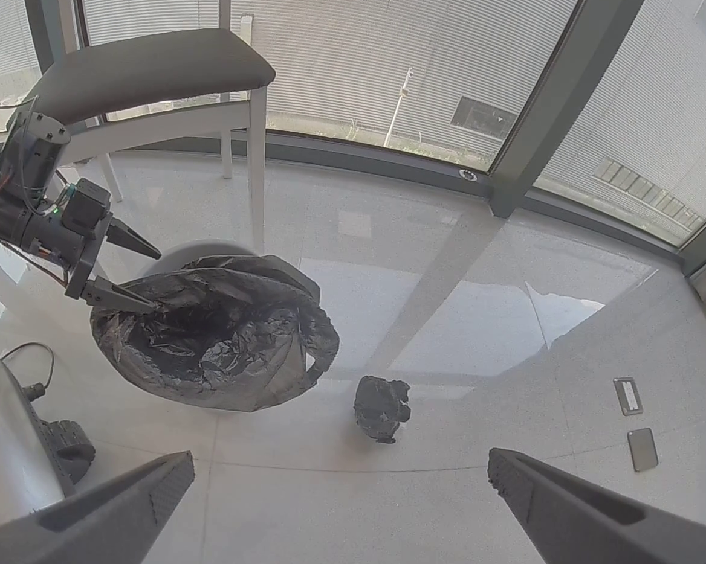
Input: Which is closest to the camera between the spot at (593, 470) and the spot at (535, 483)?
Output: The closer one is the spot at (535, 483).
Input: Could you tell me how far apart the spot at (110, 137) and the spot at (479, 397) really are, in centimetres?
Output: 81.9cm
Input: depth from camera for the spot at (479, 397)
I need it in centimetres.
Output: I'd estimate 63.2cm.
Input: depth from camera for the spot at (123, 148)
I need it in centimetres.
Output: I'd say 36.2cm.
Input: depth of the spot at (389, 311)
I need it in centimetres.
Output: That's 72.2cm.
